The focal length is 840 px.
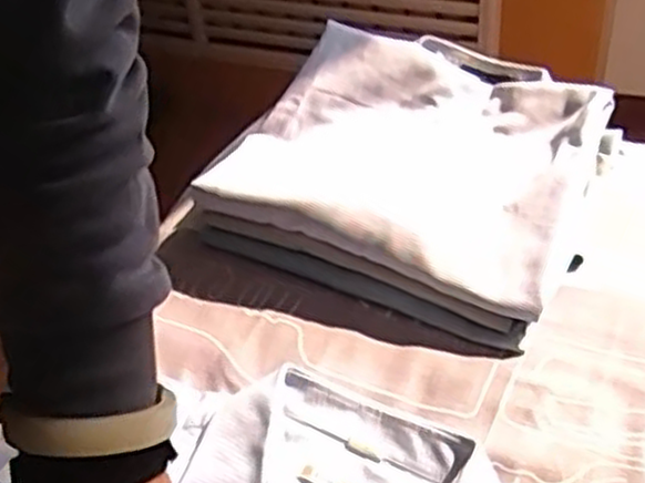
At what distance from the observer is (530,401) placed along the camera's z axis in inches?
21.48

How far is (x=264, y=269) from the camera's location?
2.166 ft

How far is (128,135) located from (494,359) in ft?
1.079

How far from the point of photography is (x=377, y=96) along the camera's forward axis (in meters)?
0.747

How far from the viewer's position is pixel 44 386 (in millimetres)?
352

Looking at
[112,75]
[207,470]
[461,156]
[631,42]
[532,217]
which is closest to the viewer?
[112,75]

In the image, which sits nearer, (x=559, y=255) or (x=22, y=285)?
(x=22, y=285)

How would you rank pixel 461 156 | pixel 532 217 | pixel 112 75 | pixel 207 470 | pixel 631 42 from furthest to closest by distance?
pixel 631 42 → pixel 461 156 → pixel 532 217 → pixel 207 470 → pixel 112 75

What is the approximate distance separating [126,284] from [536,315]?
1.054 ft

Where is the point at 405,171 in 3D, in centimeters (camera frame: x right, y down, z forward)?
(6.9, -5.9, 70.2)

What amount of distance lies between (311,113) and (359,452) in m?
0.322

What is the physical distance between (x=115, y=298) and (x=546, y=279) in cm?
36.9

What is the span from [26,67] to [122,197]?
0.211 ft

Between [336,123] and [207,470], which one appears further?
[336,123]

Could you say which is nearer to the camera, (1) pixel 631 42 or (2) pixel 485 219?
(2) pixel 485 219

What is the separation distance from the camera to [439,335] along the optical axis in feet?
1.957

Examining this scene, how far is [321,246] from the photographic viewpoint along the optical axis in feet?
2.064

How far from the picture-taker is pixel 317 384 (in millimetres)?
558

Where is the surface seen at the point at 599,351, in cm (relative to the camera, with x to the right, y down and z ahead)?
(18.9, 7.5, 56.8)

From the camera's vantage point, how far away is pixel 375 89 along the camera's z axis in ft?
2.463

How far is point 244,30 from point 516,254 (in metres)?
1.084

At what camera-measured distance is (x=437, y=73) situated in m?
0.756

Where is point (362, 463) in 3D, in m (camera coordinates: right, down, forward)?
(0.026, 0.140, 0.524)
